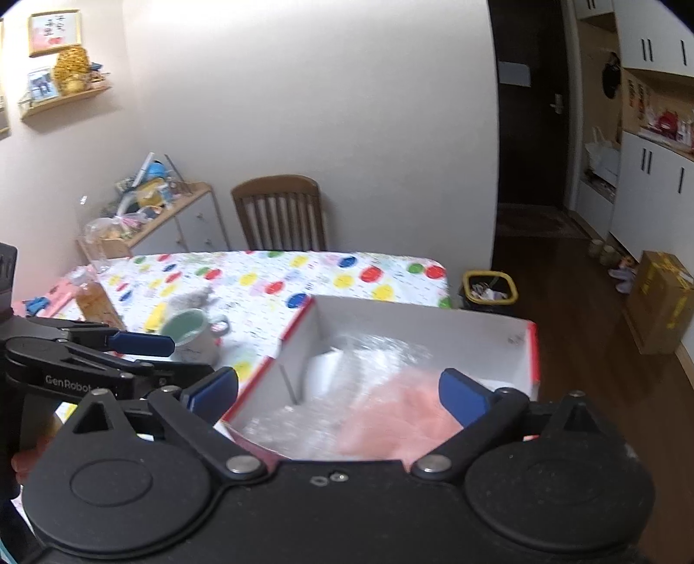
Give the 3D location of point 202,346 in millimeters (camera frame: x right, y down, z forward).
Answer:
(-197, 73, 431)

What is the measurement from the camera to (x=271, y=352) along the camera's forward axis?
1.567 ft

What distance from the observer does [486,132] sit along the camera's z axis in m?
1.01

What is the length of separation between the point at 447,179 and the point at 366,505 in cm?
128.4

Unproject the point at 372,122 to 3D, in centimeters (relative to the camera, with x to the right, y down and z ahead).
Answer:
(12.0, -65.0, 109.0)

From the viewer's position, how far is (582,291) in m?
1.52

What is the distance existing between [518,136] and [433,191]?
1.71 meters

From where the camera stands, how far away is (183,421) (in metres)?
0.07

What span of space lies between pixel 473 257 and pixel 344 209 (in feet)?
1.95

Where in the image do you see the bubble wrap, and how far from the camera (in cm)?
(382,352), 37.2 cm

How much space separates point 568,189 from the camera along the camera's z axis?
7.264 feet

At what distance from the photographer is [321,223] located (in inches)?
49.61

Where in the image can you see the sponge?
[399, 417]

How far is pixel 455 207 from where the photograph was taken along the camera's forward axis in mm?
1221

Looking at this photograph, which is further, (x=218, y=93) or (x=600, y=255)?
(x=600, y=255)

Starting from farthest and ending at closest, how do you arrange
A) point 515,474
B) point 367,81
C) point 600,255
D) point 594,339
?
point 600,255
point 594,339
point 367,81
point 515,474

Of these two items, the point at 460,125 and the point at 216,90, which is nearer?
the point at 460,125

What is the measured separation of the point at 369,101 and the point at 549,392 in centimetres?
133.4

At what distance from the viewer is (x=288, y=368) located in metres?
0.36
